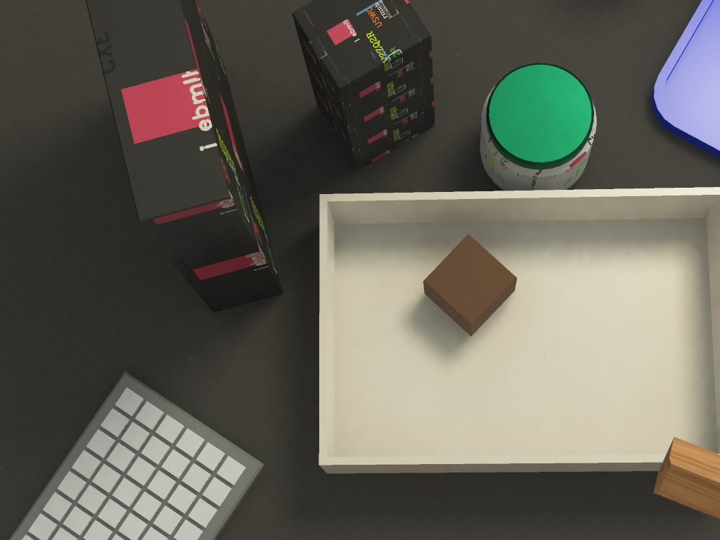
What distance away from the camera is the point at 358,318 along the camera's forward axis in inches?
48.61

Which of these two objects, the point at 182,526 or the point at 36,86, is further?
the point at 36,86

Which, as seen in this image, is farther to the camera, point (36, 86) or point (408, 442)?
point (36, 86)

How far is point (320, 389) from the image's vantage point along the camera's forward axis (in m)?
1.152

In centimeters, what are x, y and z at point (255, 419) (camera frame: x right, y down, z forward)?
(-8.0, 11.5, 122.6)

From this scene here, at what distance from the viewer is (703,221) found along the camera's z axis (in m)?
1.235

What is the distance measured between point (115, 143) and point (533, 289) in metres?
0.353

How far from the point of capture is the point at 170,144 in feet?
3.153

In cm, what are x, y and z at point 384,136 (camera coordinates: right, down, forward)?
(1.9, -10.2, 121.6)

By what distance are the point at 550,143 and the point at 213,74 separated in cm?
24.9

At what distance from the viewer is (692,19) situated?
4.114 ft

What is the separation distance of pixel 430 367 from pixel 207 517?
204mm

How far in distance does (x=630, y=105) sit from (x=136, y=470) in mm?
478

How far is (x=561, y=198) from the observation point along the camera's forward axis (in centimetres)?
117.5

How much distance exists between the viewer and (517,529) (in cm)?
119.7

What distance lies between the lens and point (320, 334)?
1.161 metres

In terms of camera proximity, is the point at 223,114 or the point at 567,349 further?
the point at 567,349
